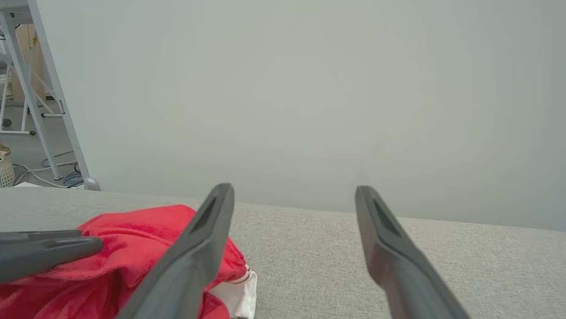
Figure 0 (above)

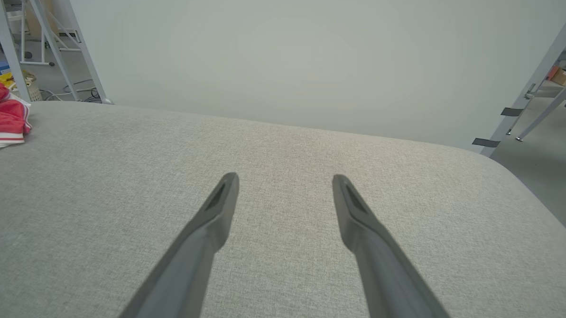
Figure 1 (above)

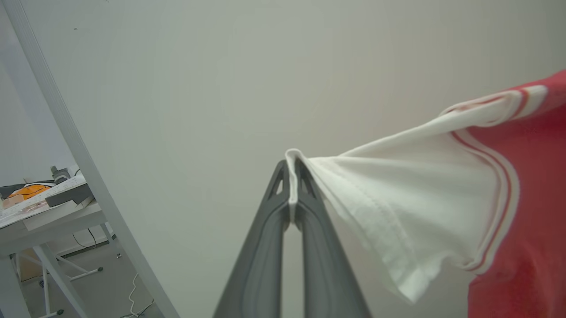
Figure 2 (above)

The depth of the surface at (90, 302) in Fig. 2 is 1220 mm.
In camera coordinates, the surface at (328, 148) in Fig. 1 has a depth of 387 mm.
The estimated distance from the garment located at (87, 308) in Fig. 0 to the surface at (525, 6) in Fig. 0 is 636 mm.
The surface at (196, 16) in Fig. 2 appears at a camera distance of 270 mm.
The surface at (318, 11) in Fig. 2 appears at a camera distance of 305 mm.
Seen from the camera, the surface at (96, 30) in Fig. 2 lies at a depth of 246 mm.
